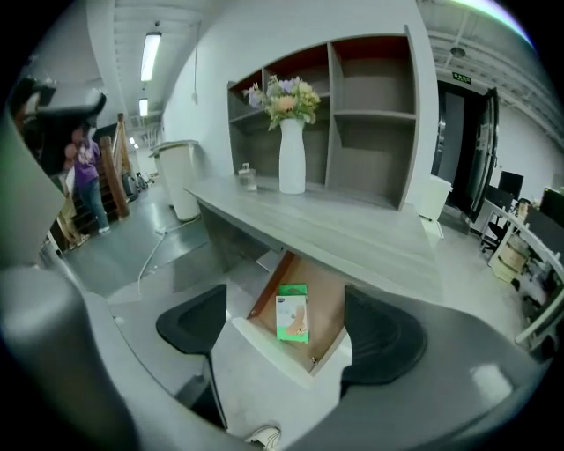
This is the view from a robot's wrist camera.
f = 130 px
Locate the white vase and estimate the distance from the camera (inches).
292,158, 15.4 inches
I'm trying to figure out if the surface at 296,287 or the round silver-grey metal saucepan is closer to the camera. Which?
Not in frame
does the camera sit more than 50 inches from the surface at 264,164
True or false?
False
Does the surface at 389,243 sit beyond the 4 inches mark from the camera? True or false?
True
